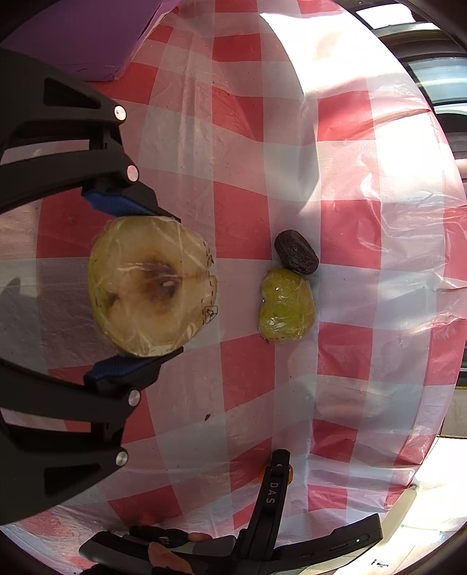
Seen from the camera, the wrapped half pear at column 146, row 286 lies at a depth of 9 cm.
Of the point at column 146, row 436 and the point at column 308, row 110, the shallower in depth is the point at column 146, row 436.
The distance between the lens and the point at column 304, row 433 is 20 cm.
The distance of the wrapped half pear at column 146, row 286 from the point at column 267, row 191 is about 14 cm.
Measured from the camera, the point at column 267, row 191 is 18 cm away.
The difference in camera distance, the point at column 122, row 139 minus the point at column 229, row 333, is -5 cm.
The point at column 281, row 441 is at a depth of 19 cm.
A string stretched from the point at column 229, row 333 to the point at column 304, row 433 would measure 16 cm.
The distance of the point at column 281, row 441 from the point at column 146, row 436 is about 15 cm.
